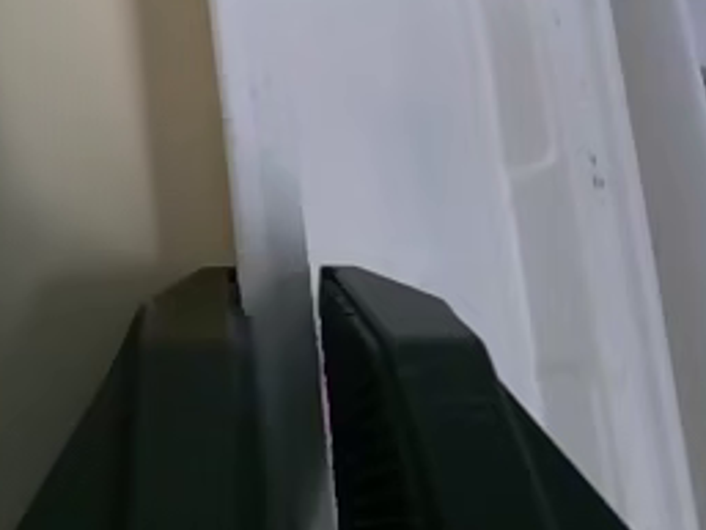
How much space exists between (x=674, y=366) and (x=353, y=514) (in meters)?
0.11

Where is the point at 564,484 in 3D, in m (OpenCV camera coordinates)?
(0.013, 0.014, 0.072)

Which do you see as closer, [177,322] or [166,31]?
[177,322]

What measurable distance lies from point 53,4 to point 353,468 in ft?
0.17

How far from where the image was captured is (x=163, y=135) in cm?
10.7

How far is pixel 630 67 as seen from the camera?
185mm

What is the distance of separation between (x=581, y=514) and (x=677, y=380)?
113mm

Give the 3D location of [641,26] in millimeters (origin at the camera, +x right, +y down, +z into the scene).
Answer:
(47, -40, 186)

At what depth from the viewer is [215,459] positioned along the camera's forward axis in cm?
6.7

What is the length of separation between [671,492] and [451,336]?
0.10m

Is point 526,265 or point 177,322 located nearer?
point 177,322

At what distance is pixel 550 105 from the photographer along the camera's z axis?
0.17 m

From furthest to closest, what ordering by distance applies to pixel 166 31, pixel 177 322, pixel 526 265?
pixel 526 265 → pixel 166 31 → pixel 177 322

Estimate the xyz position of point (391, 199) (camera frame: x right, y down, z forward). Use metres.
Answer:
(0.004, -0.008, 0.133)

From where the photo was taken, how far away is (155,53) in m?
0.11

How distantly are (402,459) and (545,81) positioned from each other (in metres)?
0.11

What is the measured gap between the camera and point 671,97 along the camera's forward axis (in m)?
0.18

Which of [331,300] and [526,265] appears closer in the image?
[331,300]

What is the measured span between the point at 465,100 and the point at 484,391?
8.1 centimetres

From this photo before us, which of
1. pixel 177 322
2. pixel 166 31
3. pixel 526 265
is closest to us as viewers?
pixel 177 322

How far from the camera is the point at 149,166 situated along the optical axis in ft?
0.34

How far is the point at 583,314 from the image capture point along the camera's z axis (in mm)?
161

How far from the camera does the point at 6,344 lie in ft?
0.29
